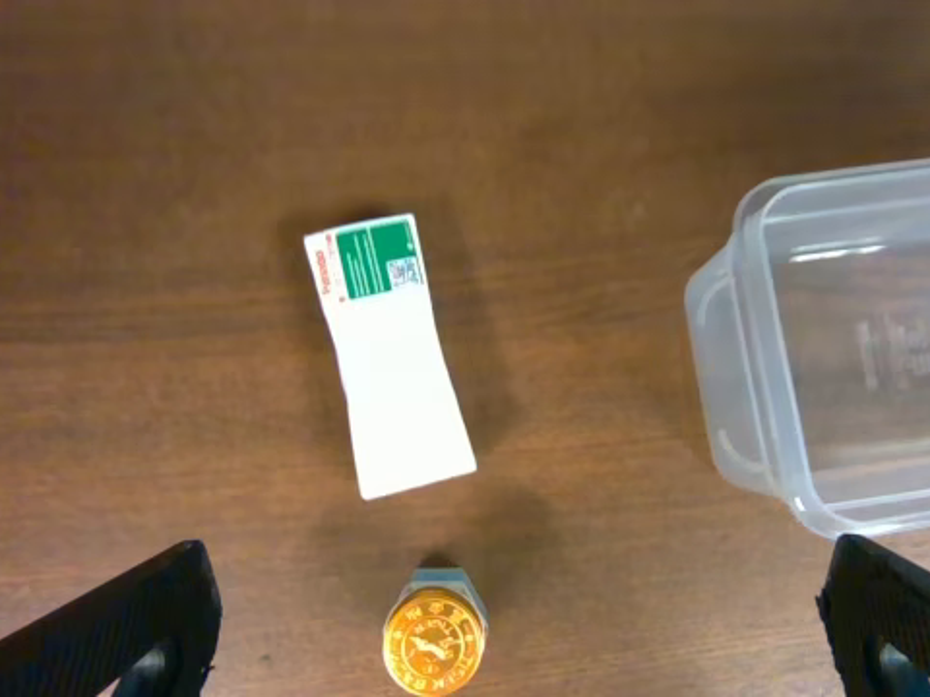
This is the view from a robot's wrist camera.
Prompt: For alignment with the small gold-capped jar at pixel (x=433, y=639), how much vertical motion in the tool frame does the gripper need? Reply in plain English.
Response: In the gripper frame, the small gold-capped jar at pixel (x=433, y=639)'s up/down displacement from the approach line is 13.2 cm down.

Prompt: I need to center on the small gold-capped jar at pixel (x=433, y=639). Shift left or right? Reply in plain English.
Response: From the hand's current position, the small gold-capped jar at pixel (x=433, y=639) is to the left.

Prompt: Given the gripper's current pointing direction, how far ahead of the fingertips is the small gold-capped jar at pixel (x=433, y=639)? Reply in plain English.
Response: The small gold-capped jar at pixel (x=433, y=639) lies ahead of the gripper tips, along the gripper axis, by 9.5 cm.

